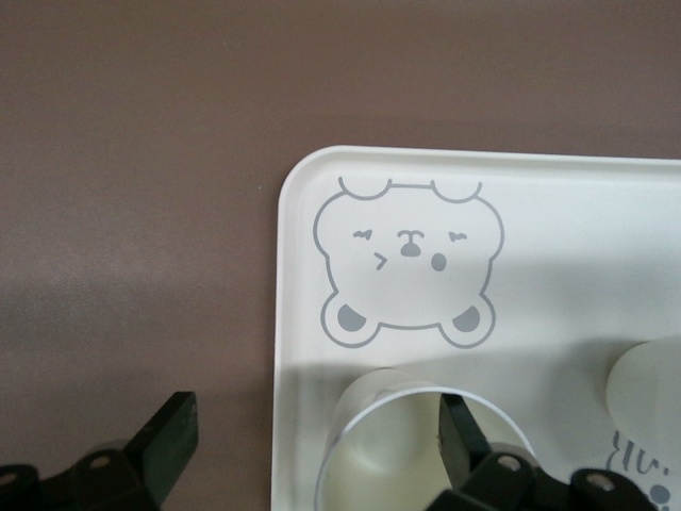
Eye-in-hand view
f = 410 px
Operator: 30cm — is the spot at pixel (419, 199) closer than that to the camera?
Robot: Yep
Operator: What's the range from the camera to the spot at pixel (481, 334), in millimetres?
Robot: 222mm
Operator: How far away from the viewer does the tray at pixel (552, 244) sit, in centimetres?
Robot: 22.7cm
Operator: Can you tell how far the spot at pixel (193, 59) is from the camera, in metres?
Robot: 0.222m
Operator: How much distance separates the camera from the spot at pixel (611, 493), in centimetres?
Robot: 9.1cm
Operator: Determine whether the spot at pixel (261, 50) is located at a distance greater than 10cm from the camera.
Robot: Yep
